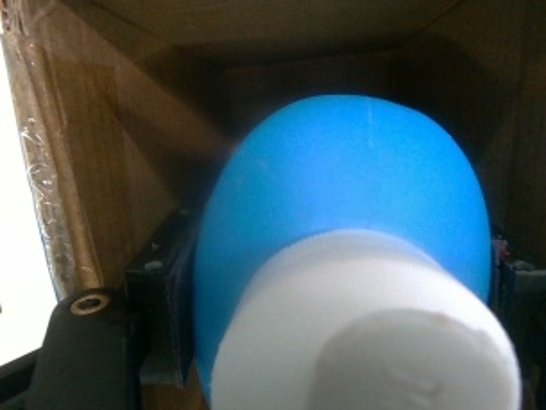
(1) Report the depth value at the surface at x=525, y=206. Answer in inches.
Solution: 2.9 inches.
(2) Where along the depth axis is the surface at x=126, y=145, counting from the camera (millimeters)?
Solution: 95 millimeters.
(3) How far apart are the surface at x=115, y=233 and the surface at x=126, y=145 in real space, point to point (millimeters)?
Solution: 30 millimeters.
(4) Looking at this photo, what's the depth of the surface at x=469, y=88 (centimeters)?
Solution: 9.6 centimeters.
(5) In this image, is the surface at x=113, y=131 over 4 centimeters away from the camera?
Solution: Yep.
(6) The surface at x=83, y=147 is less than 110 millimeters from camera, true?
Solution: Yep.
